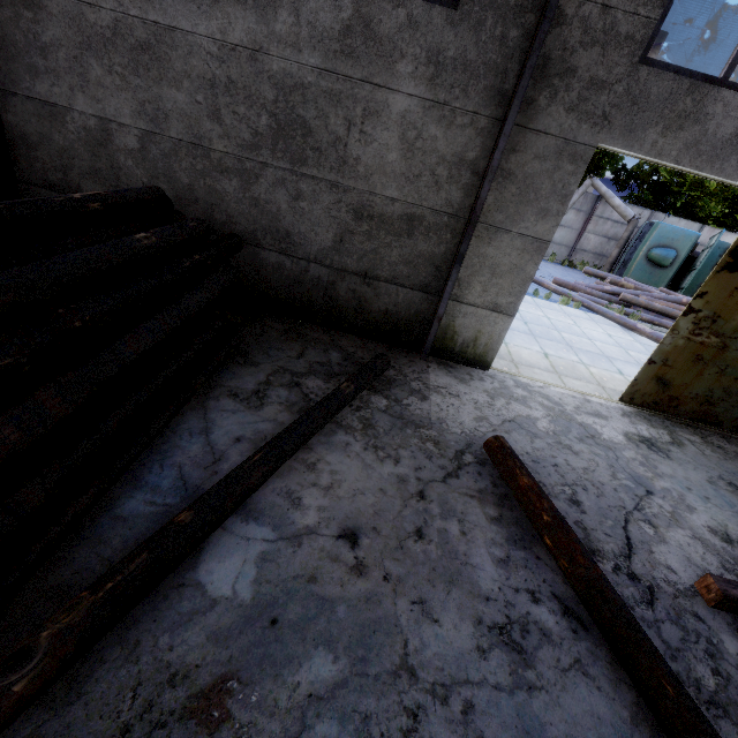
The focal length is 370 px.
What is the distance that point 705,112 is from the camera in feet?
16.0

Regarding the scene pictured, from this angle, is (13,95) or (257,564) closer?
(257,564)

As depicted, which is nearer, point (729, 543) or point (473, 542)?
point (473, 542)

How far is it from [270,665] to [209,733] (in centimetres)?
46

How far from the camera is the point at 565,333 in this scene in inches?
418

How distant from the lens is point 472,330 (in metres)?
6.79

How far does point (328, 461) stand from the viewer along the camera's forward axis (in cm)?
427

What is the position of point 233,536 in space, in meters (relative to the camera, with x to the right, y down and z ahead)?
(-1.20, 1.49, 3.27)

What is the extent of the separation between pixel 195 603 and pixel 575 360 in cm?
919

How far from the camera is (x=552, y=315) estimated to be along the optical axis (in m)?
11.9

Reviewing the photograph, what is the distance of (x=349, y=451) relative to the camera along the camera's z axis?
14.7ft

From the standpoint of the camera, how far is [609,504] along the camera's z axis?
4793 millimetres

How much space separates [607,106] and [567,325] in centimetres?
734

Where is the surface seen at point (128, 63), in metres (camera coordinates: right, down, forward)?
(-3.50, -4.44, 5.37)

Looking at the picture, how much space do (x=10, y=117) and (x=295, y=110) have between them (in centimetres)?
469

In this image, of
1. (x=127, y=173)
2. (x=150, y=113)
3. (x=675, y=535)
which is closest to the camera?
(x=675, y=535)

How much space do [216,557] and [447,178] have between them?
5.71 meters

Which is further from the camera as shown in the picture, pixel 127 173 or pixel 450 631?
pixel 127 173

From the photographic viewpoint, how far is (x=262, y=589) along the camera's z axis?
2961mm

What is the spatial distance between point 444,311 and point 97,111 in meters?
6.39

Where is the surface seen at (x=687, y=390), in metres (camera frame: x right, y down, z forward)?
(6.15, 0.41, 7.11)

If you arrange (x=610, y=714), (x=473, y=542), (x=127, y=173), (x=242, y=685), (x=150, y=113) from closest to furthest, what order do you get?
(x=242, y=685)
(x=610, y=714)
(x=473, y=542)
(x=150, y=113)
(x=127, y=173)

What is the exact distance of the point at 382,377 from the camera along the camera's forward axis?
6.09m
